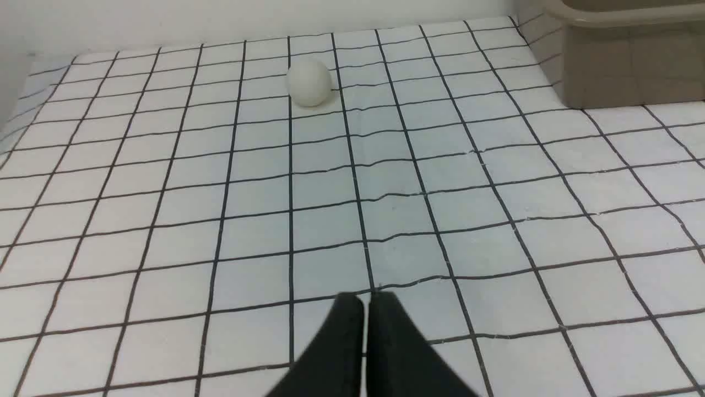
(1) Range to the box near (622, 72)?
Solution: 362 mm
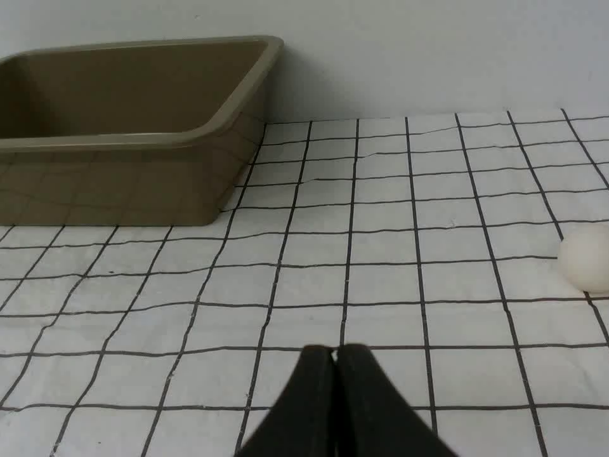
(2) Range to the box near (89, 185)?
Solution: 441 mm
